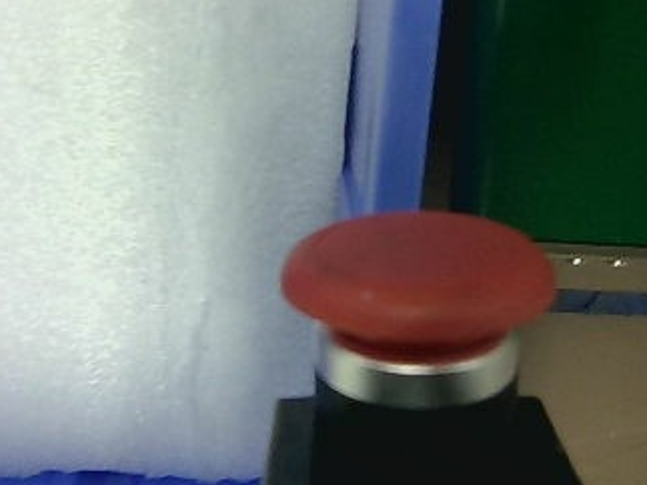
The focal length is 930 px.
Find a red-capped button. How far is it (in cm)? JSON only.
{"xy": [423, 287], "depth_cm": 13.3}
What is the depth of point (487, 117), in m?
0.309
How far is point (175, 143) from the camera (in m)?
0.346
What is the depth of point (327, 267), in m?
0.141
